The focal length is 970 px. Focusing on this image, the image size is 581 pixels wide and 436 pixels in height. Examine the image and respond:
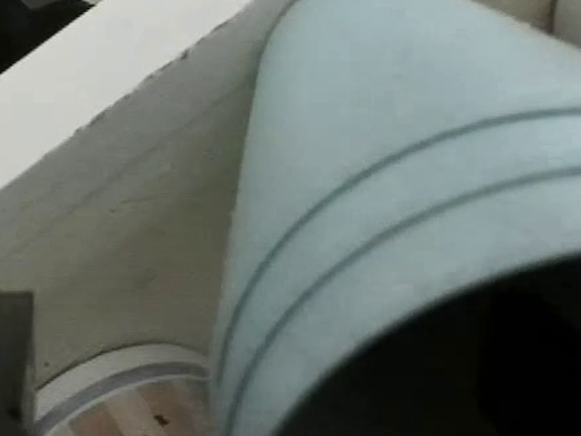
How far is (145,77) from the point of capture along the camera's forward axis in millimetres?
237

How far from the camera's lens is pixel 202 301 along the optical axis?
0.992ft

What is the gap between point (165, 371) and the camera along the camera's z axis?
28.8 centimetres

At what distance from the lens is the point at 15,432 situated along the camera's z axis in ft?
0.365

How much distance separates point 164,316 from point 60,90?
0.085 m

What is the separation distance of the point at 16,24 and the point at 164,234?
20.9 centimetres

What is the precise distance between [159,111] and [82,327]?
0.237ft

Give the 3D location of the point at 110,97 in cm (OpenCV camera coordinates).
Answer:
(-4.4, -3.0, 23.6)

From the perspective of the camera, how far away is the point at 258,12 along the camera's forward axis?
0.809 feet

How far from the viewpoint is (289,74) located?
0.688 ft

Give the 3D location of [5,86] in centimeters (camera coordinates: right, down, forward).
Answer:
(-7.5, -3.5, 24.8)

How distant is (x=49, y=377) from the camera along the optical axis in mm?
281

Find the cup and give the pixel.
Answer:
(417, 102)

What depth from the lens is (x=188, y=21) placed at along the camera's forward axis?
0.245 metres
